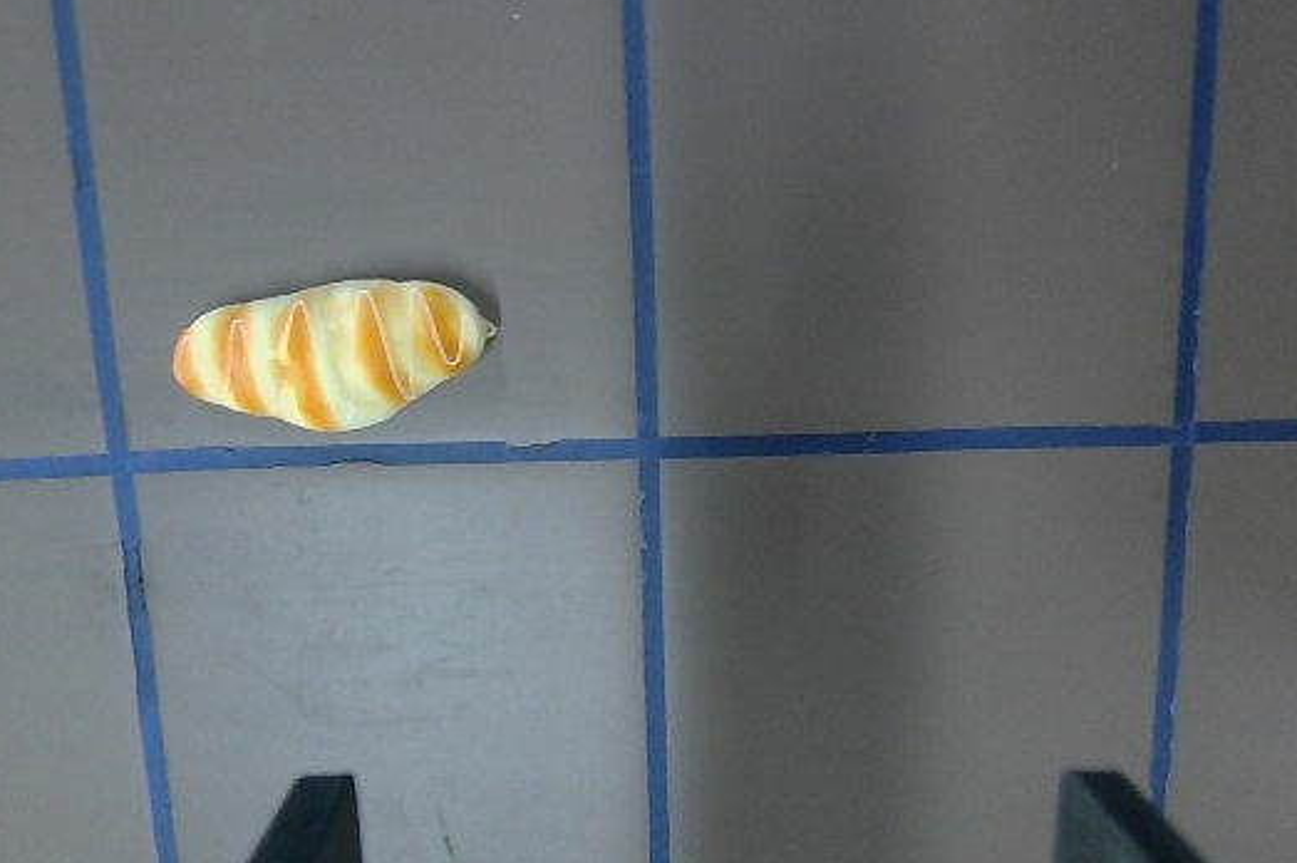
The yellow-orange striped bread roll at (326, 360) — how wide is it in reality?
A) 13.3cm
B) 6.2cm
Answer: B
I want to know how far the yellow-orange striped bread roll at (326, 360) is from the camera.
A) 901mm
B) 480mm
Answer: B
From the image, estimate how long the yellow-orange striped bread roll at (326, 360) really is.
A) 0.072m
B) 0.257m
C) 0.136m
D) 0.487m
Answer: C
